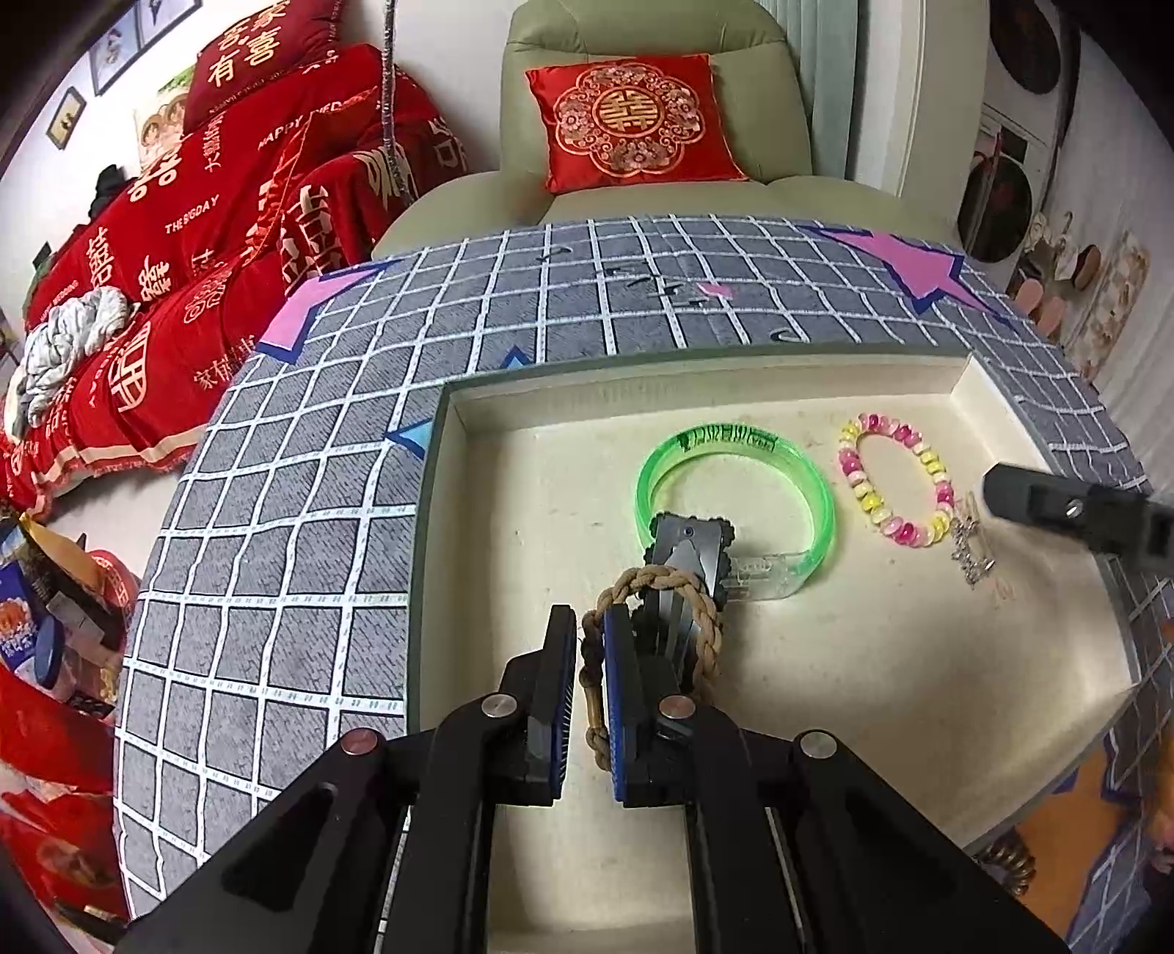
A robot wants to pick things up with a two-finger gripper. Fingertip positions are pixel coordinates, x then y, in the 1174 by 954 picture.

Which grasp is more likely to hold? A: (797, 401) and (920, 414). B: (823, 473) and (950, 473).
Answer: B

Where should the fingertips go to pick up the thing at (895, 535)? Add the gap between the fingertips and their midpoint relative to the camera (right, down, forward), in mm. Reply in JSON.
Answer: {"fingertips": [[875, 412], [918, 566]], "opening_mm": 89, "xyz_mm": [140, -10, 174]}

